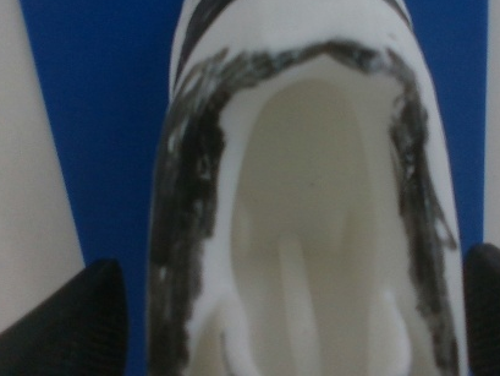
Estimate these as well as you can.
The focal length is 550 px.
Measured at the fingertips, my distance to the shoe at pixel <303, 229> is 3.6 centimetres.
